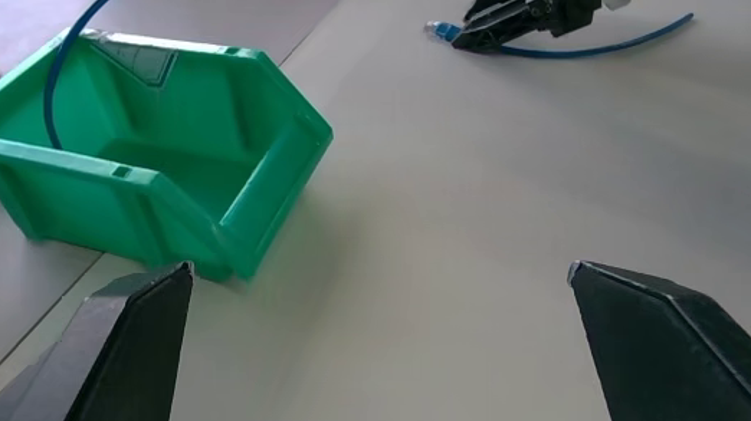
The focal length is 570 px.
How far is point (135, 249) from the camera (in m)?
0.305
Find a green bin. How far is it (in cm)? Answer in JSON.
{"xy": [189, 155], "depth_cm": 36.7}
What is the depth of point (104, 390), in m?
0.067
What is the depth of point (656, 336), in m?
0.080
